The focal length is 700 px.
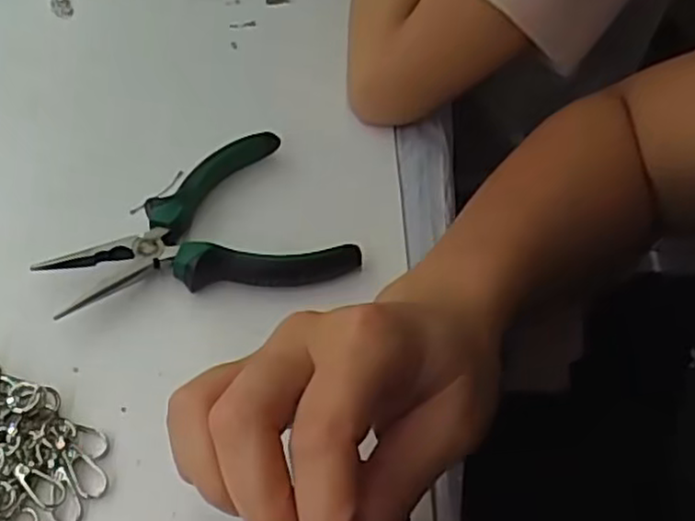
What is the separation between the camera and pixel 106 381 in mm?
309

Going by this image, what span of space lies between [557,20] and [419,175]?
0.343ft

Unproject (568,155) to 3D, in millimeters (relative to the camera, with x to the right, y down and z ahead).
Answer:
(100, -48, 379)

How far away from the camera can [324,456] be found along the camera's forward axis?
0.18 metres

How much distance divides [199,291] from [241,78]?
0.18m

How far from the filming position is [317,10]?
51.2 cm

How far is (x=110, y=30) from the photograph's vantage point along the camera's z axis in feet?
1.50

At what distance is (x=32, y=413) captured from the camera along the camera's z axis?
28.1 cm

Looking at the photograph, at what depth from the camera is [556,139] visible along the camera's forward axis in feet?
1.28

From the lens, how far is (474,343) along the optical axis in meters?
0.25

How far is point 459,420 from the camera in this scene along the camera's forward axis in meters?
0.22

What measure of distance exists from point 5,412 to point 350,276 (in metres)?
0.18

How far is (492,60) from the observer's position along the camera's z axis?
0.42 m

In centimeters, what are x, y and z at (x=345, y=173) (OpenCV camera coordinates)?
(-0.5, -4.9, 42.2)

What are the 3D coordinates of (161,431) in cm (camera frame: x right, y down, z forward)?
(-8.3, 7.7, 30.0)
